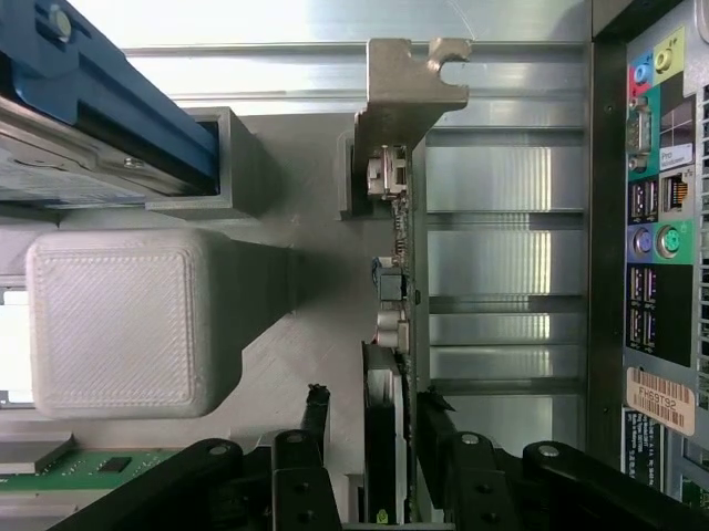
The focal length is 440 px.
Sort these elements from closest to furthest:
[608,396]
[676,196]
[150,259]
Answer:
1. [150,259]
2. [676,196]
3. [608,396]

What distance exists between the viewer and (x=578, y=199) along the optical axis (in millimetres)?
207

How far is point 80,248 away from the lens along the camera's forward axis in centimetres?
6.2

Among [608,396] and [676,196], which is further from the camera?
[608,396]

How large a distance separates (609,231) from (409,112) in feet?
0.472

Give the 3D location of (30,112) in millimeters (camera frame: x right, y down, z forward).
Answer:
(-58, -29, 78)

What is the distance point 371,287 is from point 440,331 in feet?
0.132

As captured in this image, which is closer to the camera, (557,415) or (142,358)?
(142,358)

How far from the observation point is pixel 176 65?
0.207 metres

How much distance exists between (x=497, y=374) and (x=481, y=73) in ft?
0.475

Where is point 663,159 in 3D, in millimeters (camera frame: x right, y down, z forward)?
(119, -43, 166)

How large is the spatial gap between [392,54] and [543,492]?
0.093 meters

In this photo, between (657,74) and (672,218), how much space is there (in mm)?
58

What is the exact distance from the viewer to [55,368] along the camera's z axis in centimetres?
6.2

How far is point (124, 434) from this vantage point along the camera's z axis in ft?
0.676

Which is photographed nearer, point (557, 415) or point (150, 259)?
point (150, 259)

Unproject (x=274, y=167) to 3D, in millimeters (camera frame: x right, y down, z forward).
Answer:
(-37, -48, 203)

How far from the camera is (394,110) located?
8.6cm

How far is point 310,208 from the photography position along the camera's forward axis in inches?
8.03

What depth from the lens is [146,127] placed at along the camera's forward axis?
0.114 m

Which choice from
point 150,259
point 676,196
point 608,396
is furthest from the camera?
point 608,396

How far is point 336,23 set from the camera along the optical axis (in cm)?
20.5
